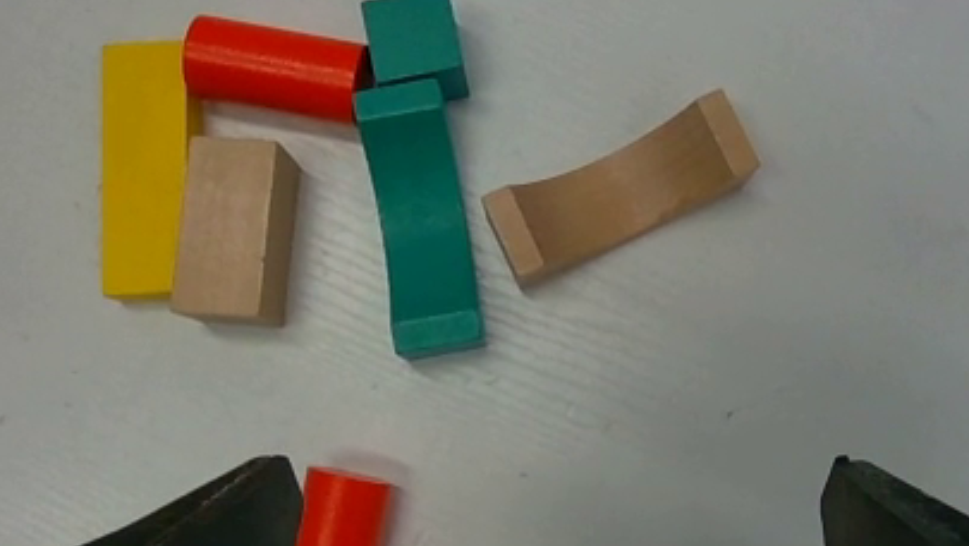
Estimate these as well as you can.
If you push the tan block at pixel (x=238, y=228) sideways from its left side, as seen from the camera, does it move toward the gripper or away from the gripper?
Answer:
toward the gripper
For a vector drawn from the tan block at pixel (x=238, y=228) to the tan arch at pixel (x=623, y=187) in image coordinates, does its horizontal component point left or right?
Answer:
right
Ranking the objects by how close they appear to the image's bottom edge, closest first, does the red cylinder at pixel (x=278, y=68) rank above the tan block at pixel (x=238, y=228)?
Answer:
no
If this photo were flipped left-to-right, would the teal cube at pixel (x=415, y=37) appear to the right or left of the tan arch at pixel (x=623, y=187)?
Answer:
right
